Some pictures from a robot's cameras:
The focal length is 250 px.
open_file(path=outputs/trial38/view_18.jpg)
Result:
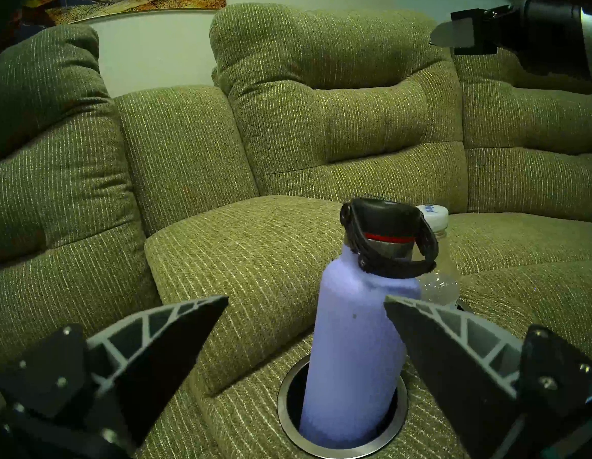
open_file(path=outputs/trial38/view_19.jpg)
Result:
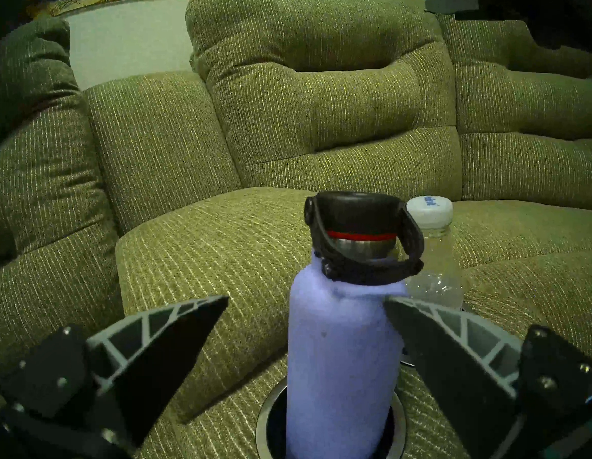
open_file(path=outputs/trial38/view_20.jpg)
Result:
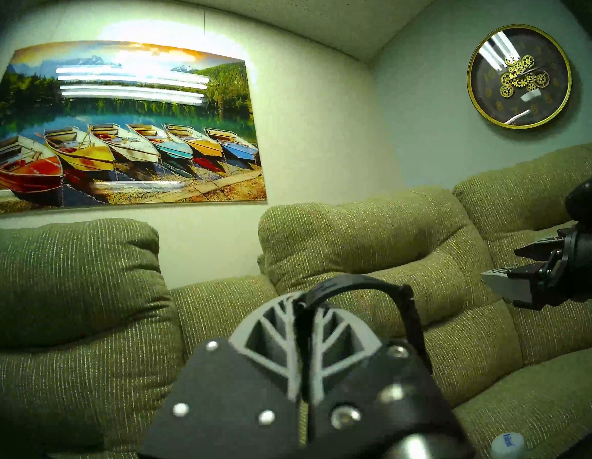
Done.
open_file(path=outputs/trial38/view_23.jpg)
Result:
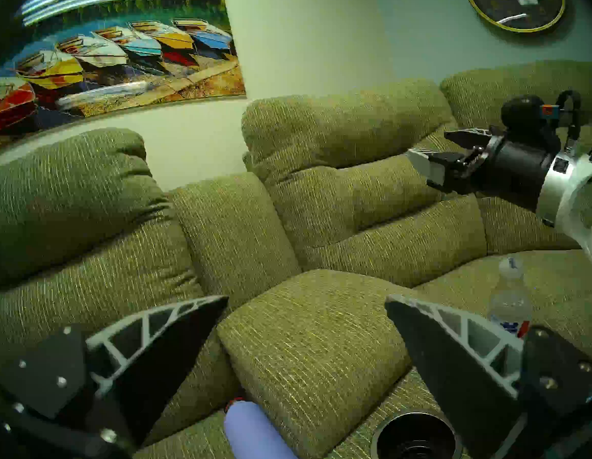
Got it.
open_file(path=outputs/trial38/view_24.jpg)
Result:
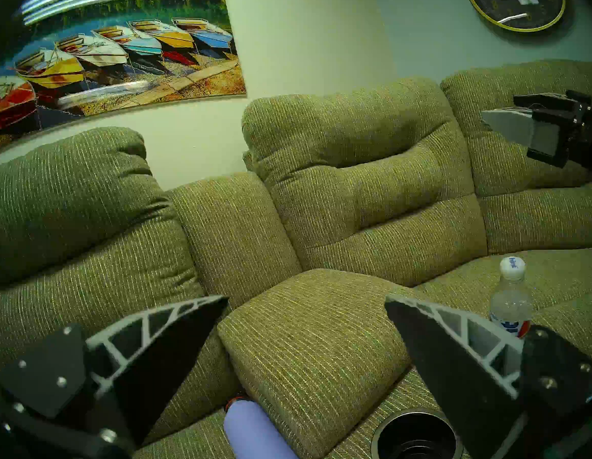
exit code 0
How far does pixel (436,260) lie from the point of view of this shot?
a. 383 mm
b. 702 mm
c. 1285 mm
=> b.
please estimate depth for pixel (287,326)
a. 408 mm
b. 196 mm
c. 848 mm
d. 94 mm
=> a.
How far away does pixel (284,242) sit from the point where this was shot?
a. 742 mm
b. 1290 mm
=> a.
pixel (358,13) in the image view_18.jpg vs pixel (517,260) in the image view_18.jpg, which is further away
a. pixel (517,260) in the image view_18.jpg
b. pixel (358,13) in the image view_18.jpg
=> b.
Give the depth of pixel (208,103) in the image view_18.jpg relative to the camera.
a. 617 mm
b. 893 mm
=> a.
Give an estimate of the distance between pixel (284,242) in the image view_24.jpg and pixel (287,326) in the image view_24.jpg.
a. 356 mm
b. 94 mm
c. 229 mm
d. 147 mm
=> a.
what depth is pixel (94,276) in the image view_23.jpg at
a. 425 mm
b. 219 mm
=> a.
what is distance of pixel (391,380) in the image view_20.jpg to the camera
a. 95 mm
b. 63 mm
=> b.
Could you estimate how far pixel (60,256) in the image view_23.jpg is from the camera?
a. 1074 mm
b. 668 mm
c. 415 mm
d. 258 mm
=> c.
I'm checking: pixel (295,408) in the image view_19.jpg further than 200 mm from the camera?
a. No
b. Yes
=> a.
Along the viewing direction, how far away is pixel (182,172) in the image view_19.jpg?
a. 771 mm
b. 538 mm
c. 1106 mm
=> b.
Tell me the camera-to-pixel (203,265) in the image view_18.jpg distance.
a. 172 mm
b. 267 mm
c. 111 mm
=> b.
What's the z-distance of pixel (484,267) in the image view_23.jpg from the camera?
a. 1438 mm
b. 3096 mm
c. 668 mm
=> c.
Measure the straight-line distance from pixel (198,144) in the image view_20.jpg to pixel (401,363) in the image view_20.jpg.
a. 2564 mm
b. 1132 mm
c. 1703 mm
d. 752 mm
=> b.
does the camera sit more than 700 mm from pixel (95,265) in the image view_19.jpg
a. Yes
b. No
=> b.
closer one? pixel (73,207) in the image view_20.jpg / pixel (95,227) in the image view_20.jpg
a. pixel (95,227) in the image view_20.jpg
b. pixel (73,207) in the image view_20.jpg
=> a.
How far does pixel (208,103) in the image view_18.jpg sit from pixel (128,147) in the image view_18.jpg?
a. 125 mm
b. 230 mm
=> b.
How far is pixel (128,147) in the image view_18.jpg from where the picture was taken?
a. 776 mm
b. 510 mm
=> b.
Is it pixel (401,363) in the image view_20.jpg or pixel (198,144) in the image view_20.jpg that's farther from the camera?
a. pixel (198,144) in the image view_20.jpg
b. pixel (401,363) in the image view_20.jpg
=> a.
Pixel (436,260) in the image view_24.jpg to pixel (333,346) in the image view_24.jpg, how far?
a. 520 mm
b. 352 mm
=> a.
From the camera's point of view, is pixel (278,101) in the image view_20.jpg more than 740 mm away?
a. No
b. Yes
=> b.
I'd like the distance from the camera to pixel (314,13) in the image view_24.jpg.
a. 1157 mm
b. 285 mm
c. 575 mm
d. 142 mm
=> a.
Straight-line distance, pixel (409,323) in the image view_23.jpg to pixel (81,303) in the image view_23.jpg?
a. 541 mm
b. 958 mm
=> a.
